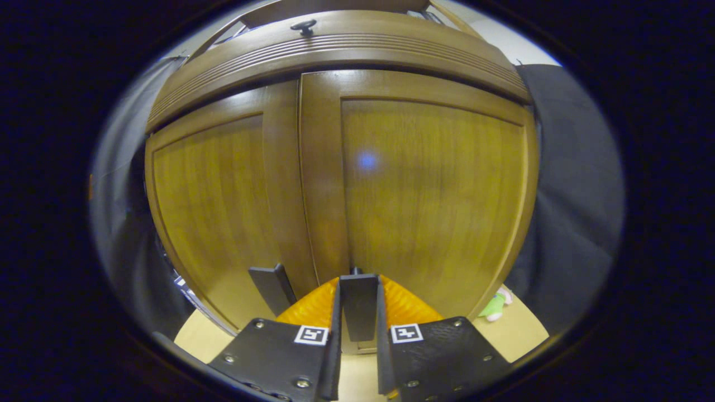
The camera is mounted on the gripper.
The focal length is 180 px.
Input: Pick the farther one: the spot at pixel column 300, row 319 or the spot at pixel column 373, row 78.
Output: The spot at pixel column 373, row 78
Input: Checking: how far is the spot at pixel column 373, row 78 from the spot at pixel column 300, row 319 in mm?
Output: Approximately 184 millimeters
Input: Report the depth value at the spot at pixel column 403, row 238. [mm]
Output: Approximately 144 millimeters
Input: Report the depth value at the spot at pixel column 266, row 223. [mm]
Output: Approximately 139 millimeters
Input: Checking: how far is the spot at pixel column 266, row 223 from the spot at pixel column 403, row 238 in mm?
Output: Approximately 118 millimeters
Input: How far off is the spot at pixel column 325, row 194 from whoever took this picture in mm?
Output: Approximately 127 millimeters
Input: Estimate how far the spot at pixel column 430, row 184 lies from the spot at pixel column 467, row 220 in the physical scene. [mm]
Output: Approximately 58 millimeters
